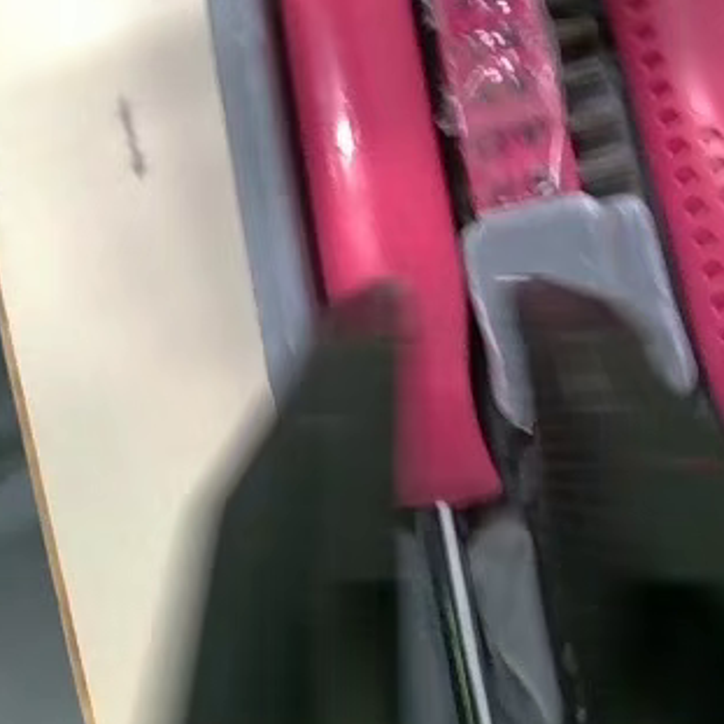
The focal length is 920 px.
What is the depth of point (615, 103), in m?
0.140
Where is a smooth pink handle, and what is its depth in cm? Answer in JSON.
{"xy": [371, 161], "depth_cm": 13.6}
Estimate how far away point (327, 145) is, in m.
0.138
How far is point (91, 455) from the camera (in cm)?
16.1
